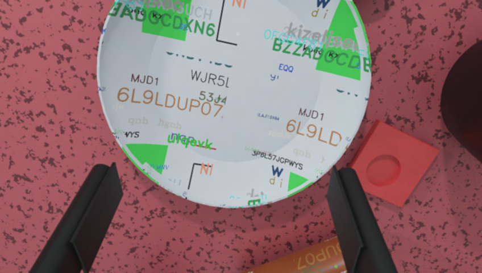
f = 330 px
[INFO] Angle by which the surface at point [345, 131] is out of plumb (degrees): 44 deg
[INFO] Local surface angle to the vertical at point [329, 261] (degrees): 31 deg
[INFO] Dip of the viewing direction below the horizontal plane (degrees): 73 deg
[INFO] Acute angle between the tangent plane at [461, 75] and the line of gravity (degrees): 11 deg
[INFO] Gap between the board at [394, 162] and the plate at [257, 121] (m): 0.03 m
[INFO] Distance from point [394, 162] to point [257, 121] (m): 0.13 m
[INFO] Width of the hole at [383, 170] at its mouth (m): 0.03 m
